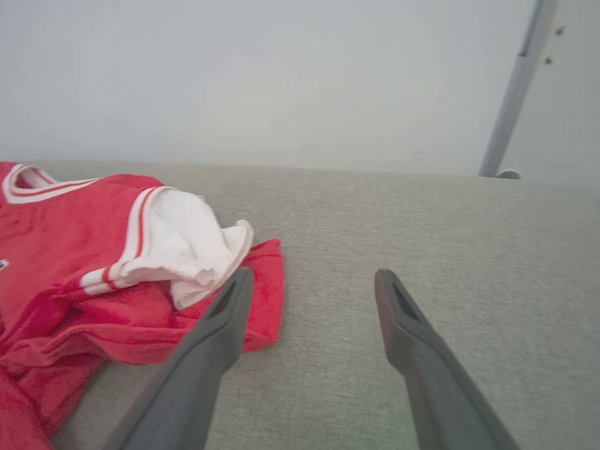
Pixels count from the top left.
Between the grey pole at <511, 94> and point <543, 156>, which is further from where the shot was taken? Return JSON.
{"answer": "point <543, 156>"}
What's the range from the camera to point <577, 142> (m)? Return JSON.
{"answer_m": 0.496}
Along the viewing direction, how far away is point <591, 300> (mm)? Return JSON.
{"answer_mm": 201}
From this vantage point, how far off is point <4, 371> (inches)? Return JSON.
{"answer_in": 5.8}
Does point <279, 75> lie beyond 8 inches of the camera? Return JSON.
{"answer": true}
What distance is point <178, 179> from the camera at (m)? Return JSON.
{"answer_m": 0.368}
